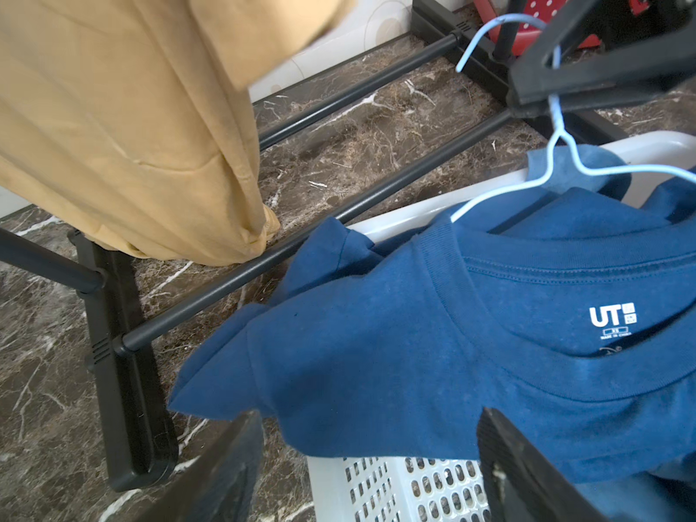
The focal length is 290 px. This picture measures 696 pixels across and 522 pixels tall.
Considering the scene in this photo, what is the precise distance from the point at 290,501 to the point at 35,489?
0.24 m

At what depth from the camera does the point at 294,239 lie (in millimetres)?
318

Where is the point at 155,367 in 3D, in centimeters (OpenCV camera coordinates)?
(-19.6, 10.3, 31.6)

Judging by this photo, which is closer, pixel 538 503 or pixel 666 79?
pixel 538 503

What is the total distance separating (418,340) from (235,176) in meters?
0.14

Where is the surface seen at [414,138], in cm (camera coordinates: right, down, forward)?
(9.3, -15.8, 39.6)

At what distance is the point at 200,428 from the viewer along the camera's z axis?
286 millimetres

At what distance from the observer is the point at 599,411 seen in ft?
0.48

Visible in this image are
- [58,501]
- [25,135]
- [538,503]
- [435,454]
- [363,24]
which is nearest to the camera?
[538,503]

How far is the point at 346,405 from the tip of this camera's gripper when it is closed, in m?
0.08

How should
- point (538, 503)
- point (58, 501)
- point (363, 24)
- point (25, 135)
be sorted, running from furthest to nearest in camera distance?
1. point (363, 24)
2. point (58, 501)
3. point (25, 135)
4. point (538, 503)

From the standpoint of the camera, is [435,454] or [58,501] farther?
[58,501]

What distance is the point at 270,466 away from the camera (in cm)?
26.2

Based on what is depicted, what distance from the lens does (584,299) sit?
16.2cm

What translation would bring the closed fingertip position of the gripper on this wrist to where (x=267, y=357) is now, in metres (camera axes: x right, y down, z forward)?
(-0.053, 0.002, 0.077)

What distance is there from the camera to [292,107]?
0.46 metres

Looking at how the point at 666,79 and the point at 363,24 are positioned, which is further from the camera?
the point at 363,24

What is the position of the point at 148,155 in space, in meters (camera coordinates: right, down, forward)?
(-0.106, -0.053, 0.164)

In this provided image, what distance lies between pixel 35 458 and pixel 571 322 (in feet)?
1.54

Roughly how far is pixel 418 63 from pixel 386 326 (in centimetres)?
40.2

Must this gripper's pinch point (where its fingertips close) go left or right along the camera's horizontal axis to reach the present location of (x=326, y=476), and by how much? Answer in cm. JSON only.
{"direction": "left", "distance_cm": 1.9}

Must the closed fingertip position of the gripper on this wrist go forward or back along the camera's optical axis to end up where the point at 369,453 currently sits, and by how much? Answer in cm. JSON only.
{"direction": "forward", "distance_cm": 7.5}

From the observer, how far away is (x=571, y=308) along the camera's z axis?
0.535 ft

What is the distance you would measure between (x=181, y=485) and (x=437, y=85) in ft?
1.65

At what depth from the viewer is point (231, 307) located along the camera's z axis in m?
0.33

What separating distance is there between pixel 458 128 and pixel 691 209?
271 mm

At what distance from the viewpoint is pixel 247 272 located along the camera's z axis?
31.2 cm
